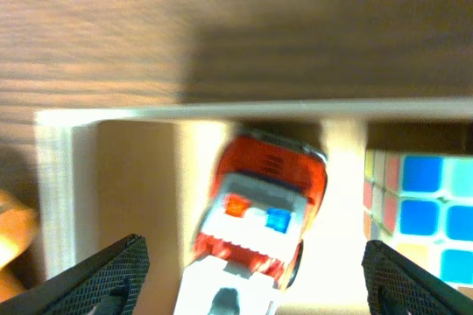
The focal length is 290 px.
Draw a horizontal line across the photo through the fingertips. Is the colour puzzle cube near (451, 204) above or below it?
above

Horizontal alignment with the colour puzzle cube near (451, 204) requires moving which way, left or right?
right

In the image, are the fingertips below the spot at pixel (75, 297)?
no

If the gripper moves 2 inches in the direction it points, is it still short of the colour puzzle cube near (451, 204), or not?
no

